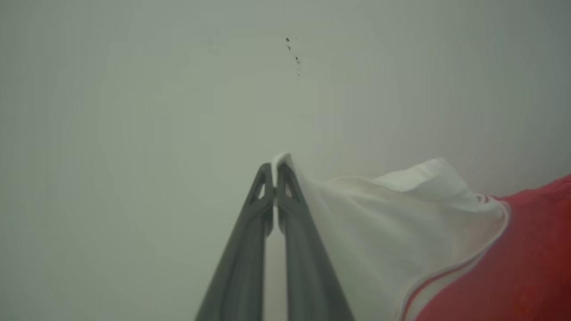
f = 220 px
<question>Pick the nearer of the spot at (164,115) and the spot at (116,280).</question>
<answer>spot at (116,280)</answer>
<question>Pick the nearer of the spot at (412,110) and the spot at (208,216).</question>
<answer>spot at (208,216)</answer>
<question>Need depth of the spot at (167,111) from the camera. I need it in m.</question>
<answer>0.334</answer>
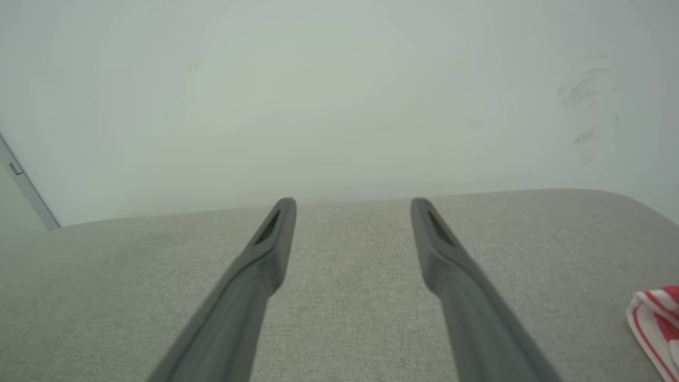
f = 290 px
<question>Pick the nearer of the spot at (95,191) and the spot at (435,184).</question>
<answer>spot at (435,184)</answer>
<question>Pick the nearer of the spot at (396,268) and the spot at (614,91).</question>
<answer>spot at (396,268)</answer>
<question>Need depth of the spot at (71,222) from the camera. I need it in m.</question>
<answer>0.869</answer>
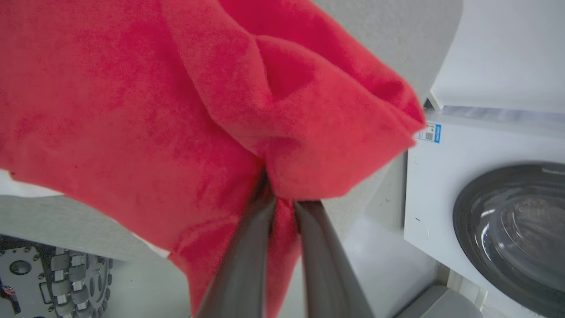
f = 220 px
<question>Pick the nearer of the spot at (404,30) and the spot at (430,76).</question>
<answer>spot at (404,30)</answer>
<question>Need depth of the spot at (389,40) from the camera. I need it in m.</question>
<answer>0.212</answer>
